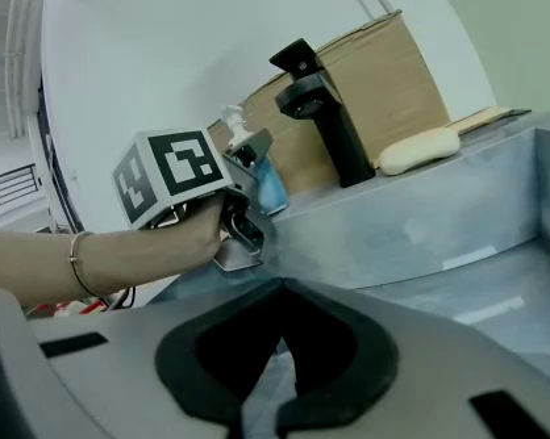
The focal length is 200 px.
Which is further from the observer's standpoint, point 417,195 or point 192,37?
point 192,37

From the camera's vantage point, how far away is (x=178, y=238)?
6.40 inches

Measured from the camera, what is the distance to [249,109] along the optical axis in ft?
1.08

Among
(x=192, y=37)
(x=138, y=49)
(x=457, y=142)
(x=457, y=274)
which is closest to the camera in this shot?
(x=457, y=142)

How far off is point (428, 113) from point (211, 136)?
0.41 metres

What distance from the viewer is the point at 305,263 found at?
0.887 feet

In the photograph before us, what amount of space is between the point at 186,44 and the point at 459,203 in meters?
0.61

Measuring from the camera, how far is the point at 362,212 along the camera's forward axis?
0.670 ft

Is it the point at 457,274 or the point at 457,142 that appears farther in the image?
the point at 457,274

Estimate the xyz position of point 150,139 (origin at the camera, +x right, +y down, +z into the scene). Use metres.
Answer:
(-0.095, -0.057, 0.129)

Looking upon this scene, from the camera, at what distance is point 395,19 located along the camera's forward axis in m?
0.16

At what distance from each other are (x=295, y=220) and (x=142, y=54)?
2.214ft

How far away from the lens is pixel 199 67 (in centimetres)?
36.4

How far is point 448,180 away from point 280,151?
261mm

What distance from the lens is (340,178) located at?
243mm

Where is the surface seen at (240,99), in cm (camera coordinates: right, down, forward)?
(-7.5, -24.4, 35.8)

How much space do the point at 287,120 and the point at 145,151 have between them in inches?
9.72

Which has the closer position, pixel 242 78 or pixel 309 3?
pixel 309 3

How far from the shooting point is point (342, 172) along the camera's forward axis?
0.23m

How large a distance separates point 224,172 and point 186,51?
1.452 feet

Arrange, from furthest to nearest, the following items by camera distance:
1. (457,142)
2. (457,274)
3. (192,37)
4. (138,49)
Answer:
1. (138,49)
2. (192,37)
3. (457,274)
4. (457,142)

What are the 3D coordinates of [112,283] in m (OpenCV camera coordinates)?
(-0.141, 0.060, 0.149)

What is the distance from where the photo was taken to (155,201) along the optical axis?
0.431 feet
